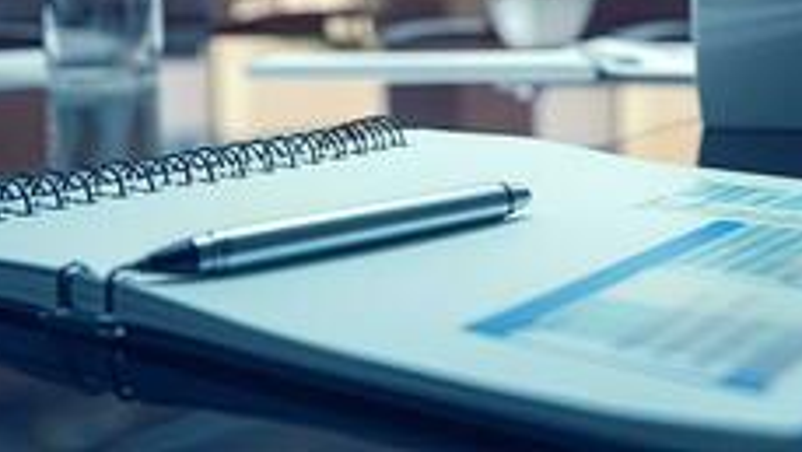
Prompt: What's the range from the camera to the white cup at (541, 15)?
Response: The depth is 160.3 cm.

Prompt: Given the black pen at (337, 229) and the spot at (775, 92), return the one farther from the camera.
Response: The spot at (775, 92) is the more distant one.

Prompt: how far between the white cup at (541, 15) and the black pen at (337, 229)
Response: The distance is about 79.2 cm.

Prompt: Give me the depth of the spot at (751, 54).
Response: The camera is 115.2 cm from the spot at (751, 54).

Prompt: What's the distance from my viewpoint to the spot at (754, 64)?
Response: Around 115.4 cm.

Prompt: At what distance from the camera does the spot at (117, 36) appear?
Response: About 135.0 cm.

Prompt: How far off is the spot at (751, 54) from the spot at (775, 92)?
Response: ~2.4 cm

